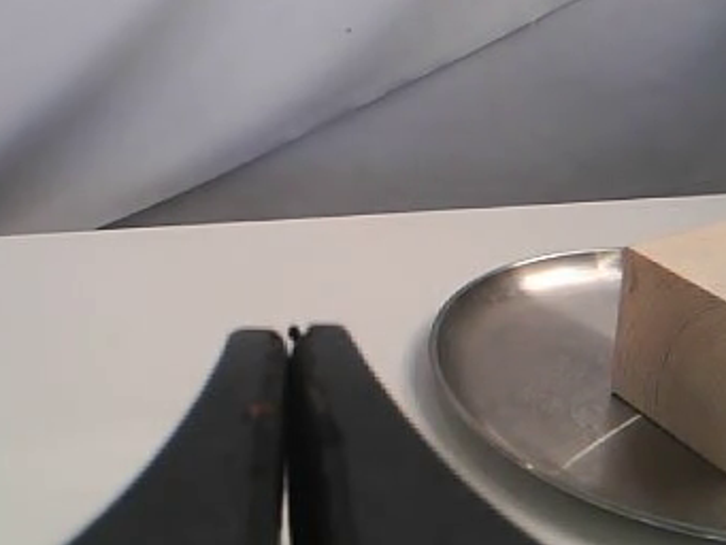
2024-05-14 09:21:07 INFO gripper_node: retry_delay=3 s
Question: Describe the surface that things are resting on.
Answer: Things are resting on a plain white tabletop.

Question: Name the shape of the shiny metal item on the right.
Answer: Round and shallow

Question: Of the two, the spot at pixel [550, 90] and the plate at [518, 365], which one is farther back?
Answer: the spot at pixel [550, 90]

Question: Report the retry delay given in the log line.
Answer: The retry delay is 3 s.

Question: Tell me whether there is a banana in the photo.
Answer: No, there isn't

